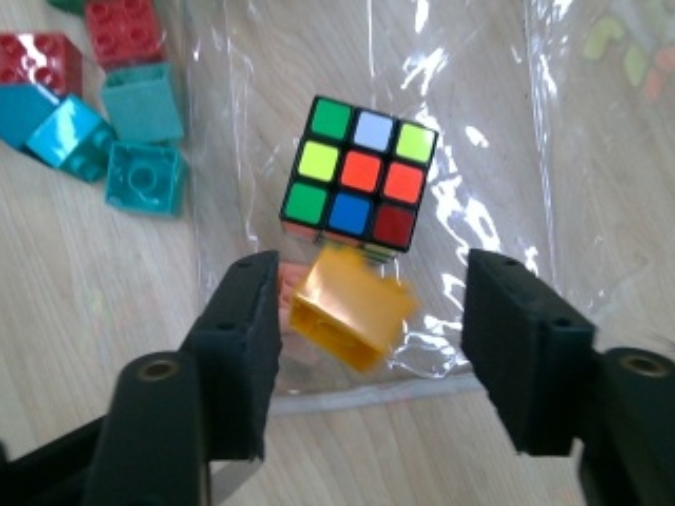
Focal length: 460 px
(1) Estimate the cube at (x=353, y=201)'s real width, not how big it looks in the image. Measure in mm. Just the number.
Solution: 55
